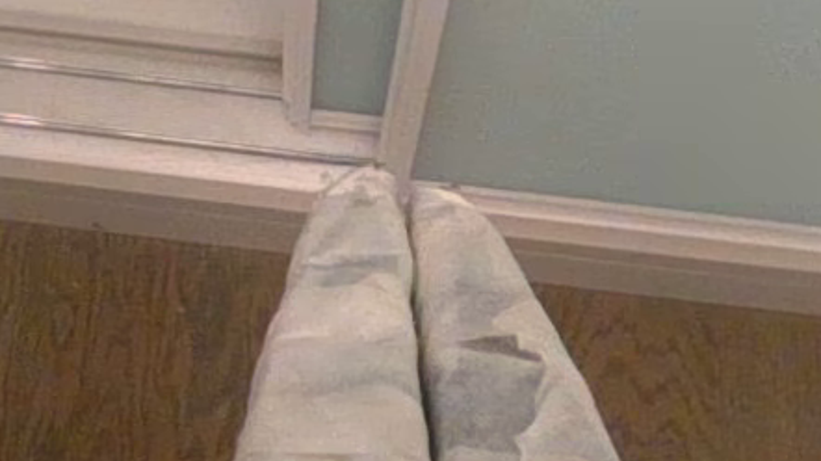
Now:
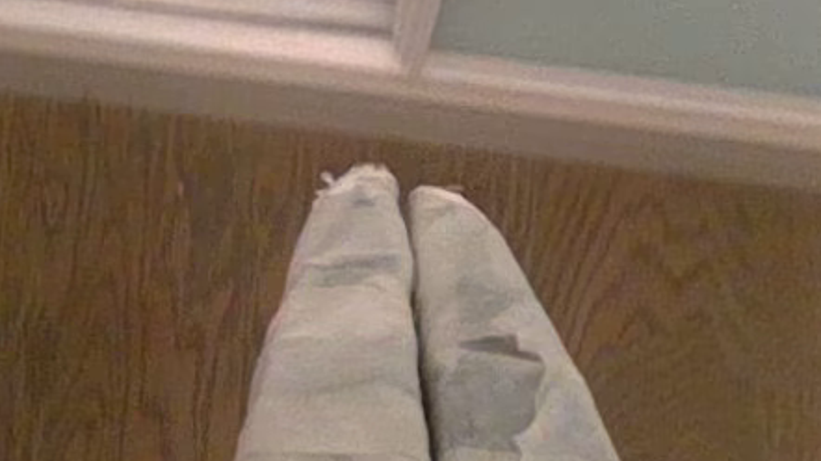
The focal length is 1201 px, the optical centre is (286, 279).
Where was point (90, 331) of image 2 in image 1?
[94, 442]
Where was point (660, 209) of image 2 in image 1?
[629, 327]
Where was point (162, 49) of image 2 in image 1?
[166, 179]
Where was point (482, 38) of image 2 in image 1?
[458, 166]
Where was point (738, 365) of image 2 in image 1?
out of view
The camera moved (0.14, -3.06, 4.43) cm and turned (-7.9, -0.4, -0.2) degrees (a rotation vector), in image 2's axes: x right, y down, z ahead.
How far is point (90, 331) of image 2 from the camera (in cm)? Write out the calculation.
Same point in image 1: (94, 442)
Lens distortion: small
Corrected for the turn = (94, 442) rotated by (7.9, 0.4, 0.2) degrees = (104, 275)
Shift in y = 275 − 331 = -56 px
Pixels from centre = 275 − 279 = -4 px
Depth = (focal length × move down − pixels from centre × move ahead) ÷ shift = (1201 × (-3.06) − (-4) × 4.43) ÷ (-56) = (-3675.06 − (-17.72)) ÷ (-56) = -3657.34 ÷ (-56) = 65.3 cm
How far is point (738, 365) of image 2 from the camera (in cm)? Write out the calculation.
Same point in image 1: out of view, so can't triangulate
Depth by eye ≈ 67.1 cm
